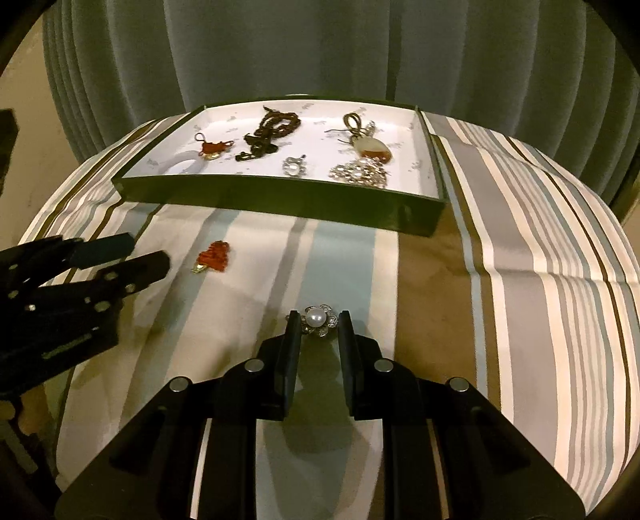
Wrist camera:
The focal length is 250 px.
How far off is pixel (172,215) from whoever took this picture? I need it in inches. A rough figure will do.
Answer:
about 8 inches
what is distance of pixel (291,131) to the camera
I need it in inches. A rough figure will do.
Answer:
about 11 inches
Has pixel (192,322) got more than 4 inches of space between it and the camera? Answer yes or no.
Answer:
yes
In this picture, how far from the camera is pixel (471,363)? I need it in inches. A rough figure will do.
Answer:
about 4 inches
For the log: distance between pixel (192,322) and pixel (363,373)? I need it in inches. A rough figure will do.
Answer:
about 4 inches
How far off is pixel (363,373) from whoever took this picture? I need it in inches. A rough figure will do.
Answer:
about 3 inches
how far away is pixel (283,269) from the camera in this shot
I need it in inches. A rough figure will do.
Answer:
about 6 inches
